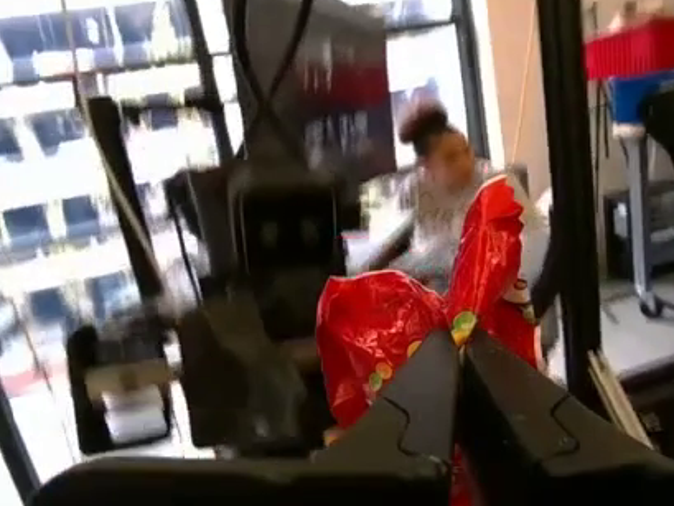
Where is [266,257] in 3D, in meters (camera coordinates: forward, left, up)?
(0.246, 0.031, -0.002)

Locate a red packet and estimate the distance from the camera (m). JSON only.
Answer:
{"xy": [379, 322], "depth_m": 0.122}

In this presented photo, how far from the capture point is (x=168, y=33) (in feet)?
10.206

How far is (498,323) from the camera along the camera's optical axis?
112 millimetres

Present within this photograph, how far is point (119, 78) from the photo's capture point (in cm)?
310.6

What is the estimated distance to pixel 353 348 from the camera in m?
0.122

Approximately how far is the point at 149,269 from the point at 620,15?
7.956 feet

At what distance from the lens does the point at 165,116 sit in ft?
3.443

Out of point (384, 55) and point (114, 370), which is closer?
point (114, 370)

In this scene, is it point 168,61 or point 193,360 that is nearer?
point 193,360

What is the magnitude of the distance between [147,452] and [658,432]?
0.656 m

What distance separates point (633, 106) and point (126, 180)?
2.130 m

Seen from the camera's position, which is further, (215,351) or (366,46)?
(366,46)

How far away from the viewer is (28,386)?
3.209m

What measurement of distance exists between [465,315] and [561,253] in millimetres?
504

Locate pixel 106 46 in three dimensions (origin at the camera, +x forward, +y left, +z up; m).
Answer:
(3.052, 1.251, 1.125)

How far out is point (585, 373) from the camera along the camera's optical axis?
599 mm

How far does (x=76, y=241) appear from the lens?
127.47 inches
